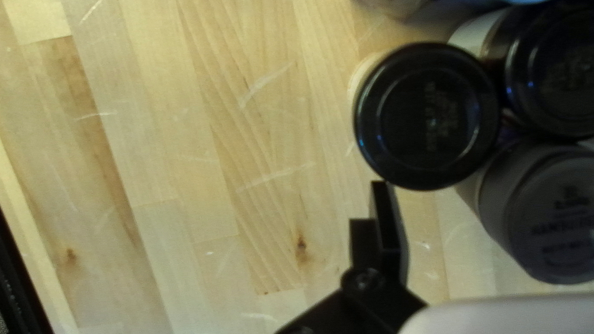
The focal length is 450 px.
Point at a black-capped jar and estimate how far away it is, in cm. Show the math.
Position in the image: (428, 109)
Edges: (353, 116), (499, 116)
Apparent span = 499 - 353 = 146 px
True span ≈ 4.3 cm
Distance from the camera = focal length · true span / apparent span = 450 · 4.3 / 146 = 13.3 cm
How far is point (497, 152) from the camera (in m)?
0.156
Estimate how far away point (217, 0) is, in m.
0.227
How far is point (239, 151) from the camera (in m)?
0.248
